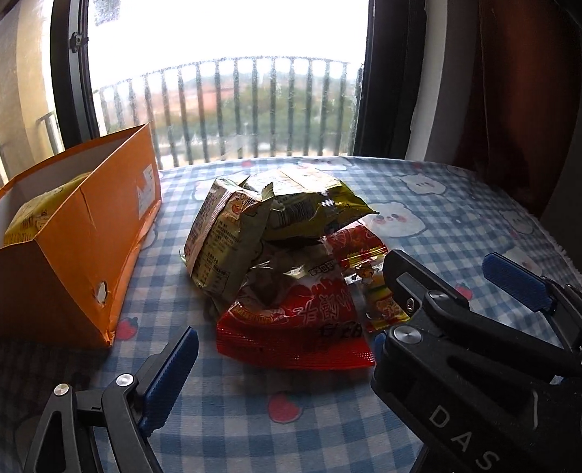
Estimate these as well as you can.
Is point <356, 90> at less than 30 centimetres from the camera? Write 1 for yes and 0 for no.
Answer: 0
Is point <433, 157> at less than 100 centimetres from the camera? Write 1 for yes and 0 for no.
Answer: 1
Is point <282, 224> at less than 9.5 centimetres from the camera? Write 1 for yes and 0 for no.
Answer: 0
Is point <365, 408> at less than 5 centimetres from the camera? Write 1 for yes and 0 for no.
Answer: 0
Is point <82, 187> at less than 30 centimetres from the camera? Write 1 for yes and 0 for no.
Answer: 1
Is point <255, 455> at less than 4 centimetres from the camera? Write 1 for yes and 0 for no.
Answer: 0
